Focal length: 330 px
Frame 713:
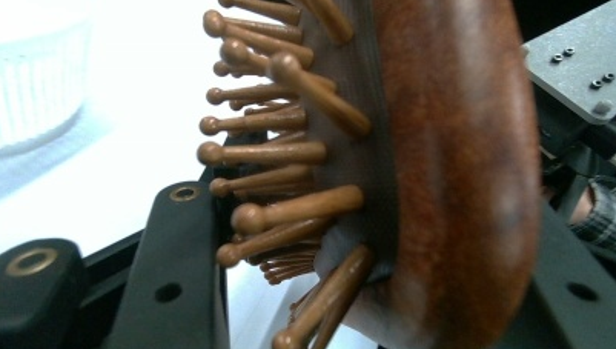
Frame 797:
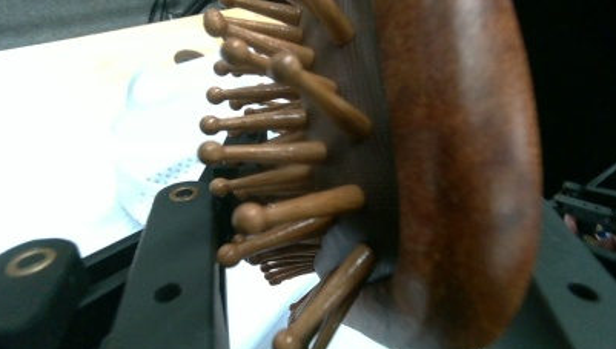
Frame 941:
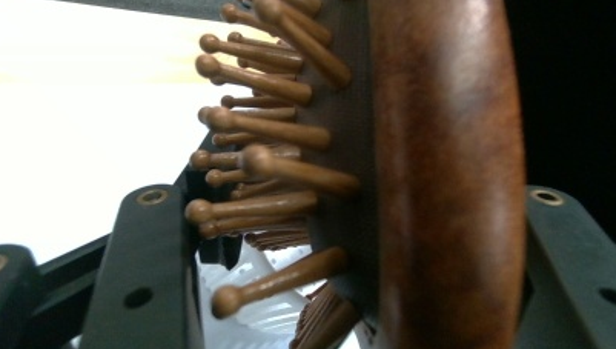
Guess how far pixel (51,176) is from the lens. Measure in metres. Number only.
0.181
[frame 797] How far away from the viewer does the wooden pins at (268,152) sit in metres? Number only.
0.079
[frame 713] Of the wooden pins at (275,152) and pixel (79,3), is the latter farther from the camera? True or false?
true
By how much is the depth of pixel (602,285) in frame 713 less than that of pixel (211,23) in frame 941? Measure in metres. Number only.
0.279
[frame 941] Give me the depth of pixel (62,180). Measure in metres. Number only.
0.183
